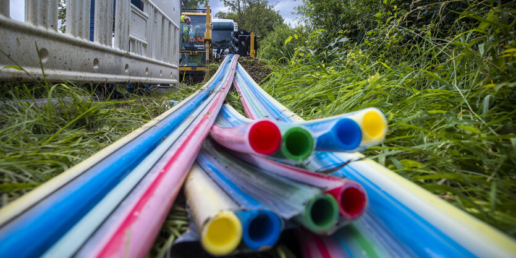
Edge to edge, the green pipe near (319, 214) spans 1.6 centimetres.
